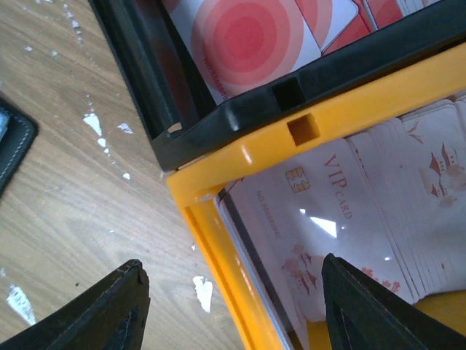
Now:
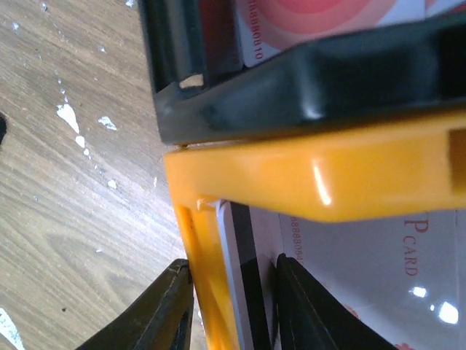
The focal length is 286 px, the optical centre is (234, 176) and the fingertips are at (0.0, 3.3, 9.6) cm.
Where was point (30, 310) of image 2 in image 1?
[45, 286]
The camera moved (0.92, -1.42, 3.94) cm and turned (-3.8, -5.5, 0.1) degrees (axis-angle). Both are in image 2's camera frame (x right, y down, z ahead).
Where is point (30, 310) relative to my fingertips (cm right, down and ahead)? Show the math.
In image 1: (45, 286)
Lens distortion: small
Corrected for the turn = (45, 286) rotated by (3.8, 5.5, -0.1) degrees = (86, 260)
Parallax in x = 86 − 30 = 56 px
Pixels from centre = 86 − 234 = -148 px
Depth = (focal length × move right − pixels from centre × move ahead) ÷ parallax = (286 × 0.92 − (-148) × 3.94) ÷ 56 = (263.12 − (-583.12)) ÷ 56 = 846.24 ÷ 56 = 15.1 cm
Right of the camera ≈ -10.9 cm
Down from the camera ≈ 7.2 cm
Offset = (right, down, depth) − fingertips = (-10.9, 7.2, 15.1) − (0.0, 3.3, 9.6) = (-10.9, 3.9, 5.5) cm
If I closed now, would that point be between the fingertips? no
